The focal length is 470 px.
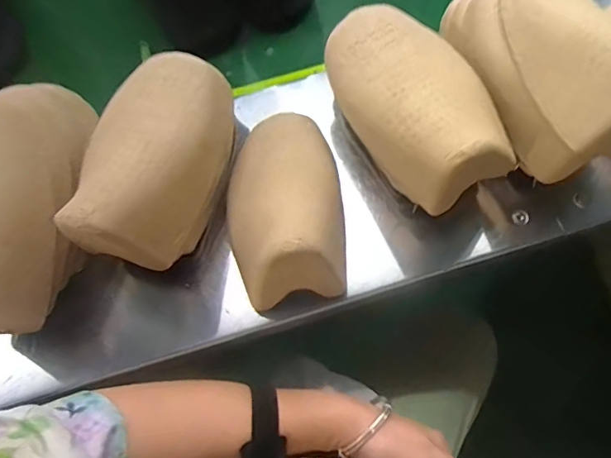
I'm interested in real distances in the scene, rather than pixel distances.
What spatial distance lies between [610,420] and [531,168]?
35.83 inches

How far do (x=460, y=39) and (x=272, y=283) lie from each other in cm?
27.1

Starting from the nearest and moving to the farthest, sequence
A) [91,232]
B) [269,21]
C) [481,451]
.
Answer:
[91,232], [269,21], [481,451]

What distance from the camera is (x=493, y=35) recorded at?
376 mm

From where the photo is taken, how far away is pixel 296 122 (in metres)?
0.423

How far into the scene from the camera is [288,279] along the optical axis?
0.355 metres

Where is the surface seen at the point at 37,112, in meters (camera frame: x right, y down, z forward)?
(-0.209, -0.092, 0.379)

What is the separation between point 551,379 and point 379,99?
0.957 meters

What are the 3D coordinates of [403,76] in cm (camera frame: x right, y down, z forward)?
(7.6, -11.8, 35.7)

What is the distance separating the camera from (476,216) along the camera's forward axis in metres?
0.476

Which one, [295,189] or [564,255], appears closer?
[295,189]

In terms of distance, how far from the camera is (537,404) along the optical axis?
103.1 centimetres

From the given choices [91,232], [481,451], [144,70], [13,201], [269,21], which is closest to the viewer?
[91,232]

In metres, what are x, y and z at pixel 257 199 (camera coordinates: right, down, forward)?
(-0.038, -0.024, 0.381)

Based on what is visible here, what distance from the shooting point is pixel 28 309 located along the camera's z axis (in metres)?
0.354

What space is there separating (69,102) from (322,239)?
9.46 inches

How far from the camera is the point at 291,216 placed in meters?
0.344

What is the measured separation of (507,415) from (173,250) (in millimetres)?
965

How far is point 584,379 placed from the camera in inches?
39.80

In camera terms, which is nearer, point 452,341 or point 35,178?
point 35,178

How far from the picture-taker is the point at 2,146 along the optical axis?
0.357m

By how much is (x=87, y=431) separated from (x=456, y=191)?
308 mm

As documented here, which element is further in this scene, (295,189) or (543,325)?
(543,325)
